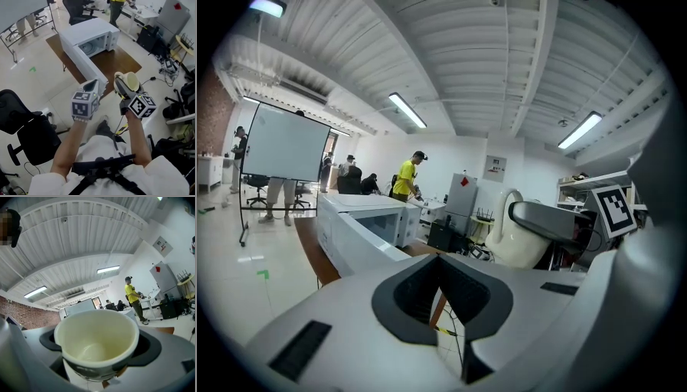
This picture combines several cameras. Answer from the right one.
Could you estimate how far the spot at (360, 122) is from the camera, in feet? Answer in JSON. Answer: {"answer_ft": 11}
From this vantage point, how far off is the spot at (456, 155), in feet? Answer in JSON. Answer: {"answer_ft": 10}
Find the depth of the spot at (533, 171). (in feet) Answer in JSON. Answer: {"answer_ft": 8}
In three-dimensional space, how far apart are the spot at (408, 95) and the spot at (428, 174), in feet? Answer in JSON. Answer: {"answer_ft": 7}
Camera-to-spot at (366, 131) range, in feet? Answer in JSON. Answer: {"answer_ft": 13}
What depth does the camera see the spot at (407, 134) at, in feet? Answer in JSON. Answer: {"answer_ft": 12}
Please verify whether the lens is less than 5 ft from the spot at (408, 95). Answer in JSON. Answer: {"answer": false}
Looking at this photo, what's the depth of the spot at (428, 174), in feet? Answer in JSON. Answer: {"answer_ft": 11}
